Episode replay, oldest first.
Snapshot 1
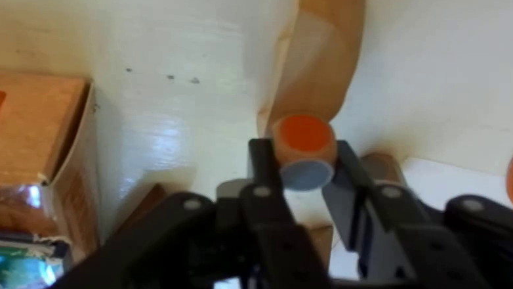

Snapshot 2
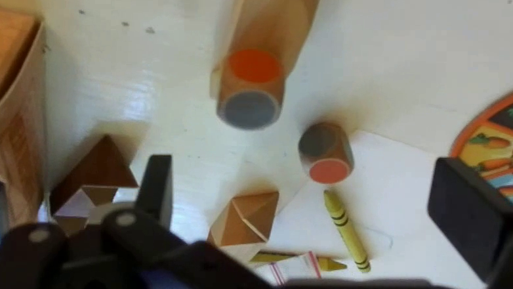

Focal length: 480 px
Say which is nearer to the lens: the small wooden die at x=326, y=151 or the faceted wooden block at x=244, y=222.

the small wooden die

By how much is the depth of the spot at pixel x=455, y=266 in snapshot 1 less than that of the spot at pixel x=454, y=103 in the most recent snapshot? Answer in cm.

10.5 centimetres

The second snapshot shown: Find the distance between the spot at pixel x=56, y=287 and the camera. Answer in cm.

approximately 9.8 centimetres

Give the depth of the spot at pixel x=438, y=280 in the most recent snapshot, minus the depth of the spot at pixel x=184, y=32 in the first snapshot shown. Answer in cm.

15.1 centimetres

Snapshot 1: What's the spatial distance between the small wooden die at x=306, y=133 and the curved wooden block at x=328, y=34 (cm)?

approximately 3.2 centimetres

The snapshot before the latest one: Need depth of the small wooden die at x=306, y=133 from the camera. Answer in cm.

approximately 15.4 centimetres

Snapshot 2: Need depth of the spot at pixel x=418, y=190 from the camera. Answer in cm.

approximately 24.6 centimetres

